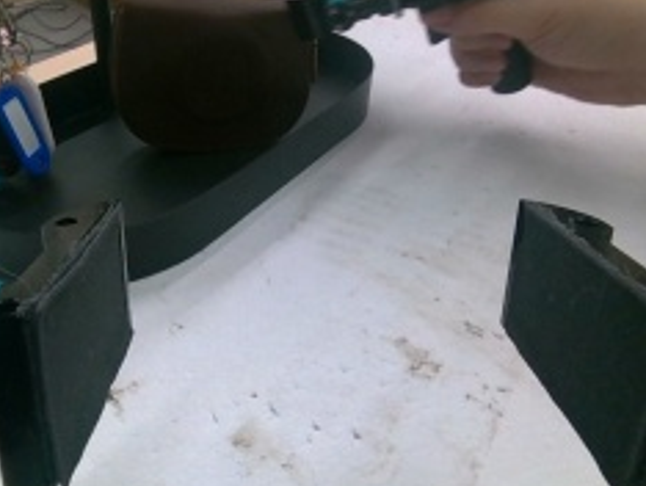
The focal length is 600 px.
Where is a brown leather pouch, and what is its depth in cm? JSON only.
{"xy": [213, 62], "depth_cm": 31.1}
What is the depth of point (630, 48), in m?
0.309
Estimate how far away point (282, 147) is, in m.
0.314
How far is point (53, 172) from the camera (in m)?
0.335
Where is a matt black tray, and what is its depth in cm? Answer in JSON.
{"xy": [125, 178], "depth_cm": 33.2}
